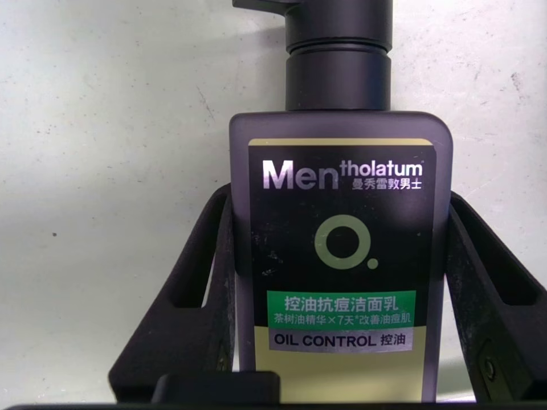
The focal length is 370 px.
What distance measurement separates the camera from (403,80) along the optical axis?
0.419 feet

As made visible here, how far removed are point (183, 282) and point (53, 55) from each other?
0.10 meters

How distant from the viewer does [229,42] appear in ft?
0.43

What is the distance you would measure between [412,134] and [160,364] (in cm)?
8.4

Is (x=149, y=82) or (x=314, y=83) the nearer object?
(x=314, y=83)

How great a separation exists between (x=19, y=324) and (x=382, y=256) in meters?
0.15

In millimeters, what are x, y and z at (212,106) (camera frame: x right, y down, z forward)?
(-22, -36, 136)

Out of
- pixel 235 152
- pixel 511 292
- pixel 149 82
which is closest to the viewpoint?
pixel 511 292

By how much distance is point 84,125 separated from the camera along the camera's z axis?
5.59 inches

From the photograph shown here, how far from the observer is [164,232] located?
0.15m

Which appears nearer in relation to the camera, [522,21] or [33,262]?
[522,21]

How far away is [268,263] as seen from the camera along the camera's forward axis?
0.366ft

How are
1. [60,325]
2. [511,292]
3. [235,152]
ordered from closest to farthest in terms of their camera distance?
1. [511,292]
2. [235,152]
3. [60,325]

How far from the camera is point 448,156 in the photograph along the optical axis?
4.05 inches

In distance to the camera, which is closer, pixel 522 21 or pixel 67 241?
pixel 522 21

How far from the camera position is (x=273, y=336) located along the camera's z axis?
115mm

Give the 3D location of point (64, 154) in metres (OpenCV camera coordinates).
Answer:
(-0.078, -0.019, 0.145)

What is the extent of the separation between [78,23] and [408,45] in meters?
0.12

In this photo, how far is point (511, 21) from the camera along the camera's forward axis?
121 millimetres

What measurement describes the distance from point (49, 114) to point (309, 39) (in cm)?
10.1

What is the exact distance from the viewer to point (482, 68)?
124 millimetres

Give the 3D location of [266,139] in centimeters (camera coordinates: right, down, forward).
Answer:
(-0.2, -1.9, 10.6)

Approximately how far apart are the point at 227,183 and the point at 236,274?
1.56 inches
